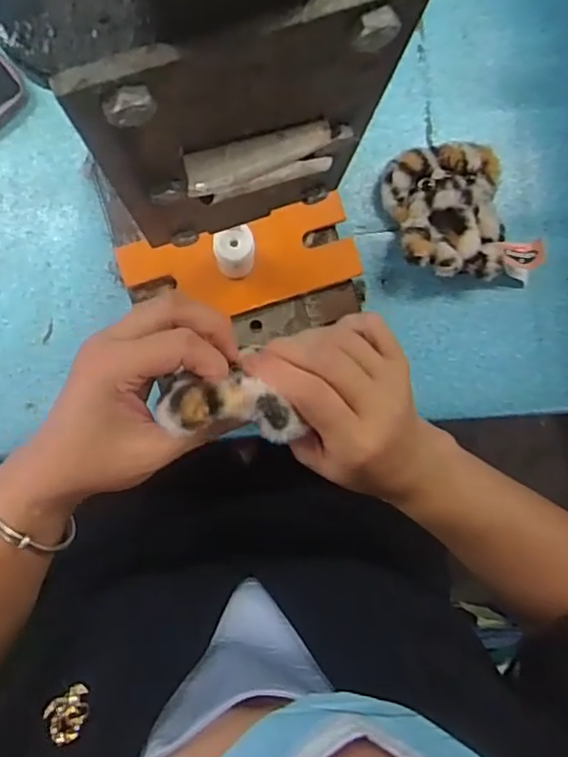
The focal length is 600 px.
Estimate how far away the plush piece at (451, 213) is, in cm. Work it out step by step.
Opposite edges: (399, 242), (542, 243)
True span ≈ 10.8 cm
Apparent span = √((542 - 399)² + (243 - 242)²) = 143 px
Distance = focal length × true span / apparent span = 600 × 10.8 / 143 = 45.3 cm
